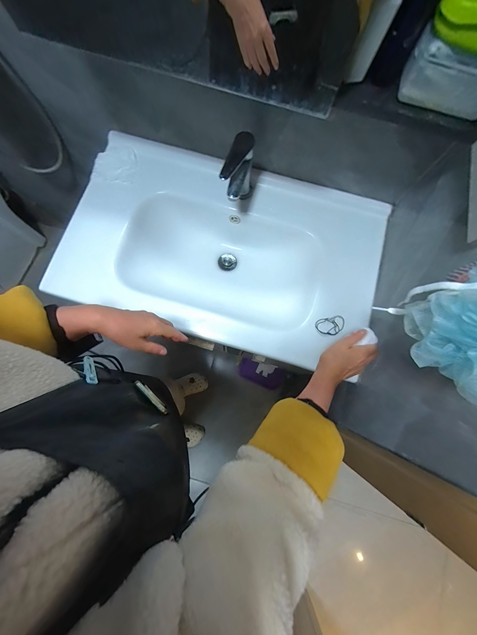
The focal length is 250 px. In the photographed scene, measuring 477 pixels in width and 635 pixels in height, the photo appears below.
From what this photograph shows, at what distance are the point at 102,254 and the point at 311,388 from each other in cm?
60.8

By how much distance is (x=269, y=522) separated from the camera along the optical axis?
229 millimetres

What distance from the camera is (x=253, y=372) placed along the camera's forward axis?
3.654ft

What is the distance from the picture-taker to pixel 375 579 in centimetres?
115.9

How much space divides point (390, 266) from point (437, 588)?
56.04 inches

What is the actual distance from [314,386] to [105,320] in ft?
1.151

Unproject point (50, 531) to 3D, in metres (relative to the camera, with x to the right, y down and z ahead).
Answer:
(-0.109, 0.124, 0.143)

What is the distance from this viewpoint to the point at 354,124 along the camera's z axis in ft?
1.624

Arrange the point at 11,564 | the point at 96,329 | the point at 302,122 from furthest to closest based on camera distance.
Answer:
the point at 302,122, the point at 96,329, the point at 11,564

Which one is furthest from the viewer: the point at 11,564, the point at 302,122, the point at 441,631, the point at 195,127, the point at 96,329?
the point at 441,631

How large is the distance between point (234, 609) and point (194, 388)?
1098 mm

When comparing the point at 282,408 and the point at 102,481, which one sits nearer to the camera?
the point at 102,481

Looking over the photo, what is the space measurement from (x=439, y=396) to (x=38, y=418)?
18.75 inches

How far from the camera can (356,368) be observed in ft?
1.472

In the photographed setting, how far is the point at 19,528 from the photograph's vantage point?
144 millimetres

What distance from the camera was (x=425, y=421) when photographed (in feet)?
1.166

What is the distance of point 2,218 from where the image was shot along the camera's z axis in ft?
3.693

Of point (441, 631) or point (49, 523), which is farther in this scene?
point (441, 631)

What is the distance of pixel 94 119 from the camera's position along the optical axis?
657mm

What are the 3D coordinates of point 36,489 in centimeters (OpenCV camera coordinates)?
(-13.3, 11.4, 16.3)

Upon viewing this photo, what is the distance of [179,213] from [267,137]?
11.21 inches

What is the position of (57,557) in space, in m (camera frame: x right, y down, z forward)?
(-0.100, 0.134, 0.137)
